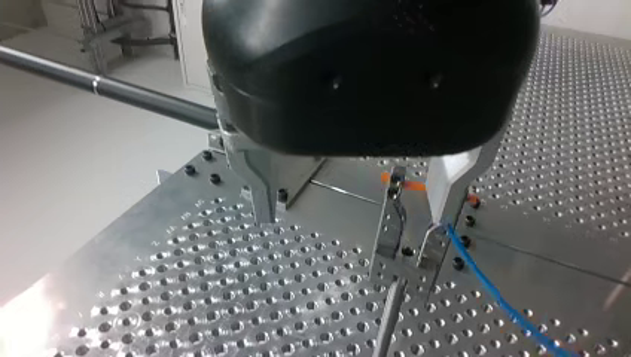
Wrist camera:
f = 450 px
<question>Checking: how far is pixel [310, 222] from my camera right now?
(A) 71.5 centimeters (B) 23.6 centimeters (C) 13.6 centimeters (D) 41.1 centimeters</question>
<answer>D</answer>
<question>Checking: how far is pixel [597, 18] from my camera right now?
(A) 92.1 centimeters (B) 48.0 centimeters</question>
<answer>A</answer>
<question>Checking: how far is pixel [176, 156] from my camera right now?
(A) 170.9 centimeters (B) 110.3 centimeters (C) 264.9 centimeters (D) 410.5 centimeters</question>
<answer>A</answer>
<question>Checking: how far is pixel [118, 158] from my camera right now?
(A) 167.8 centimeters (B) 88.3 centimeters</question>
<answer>A</answer>
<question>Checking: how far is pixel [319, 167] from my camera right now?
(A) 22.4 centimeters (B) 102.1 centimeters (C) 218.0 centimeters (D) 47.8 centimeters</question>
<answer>D</answer>
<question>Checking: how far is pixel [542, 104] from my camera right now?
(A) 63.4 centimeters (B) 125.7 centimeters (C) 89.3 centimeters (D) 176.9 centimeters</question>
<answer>A</answer>
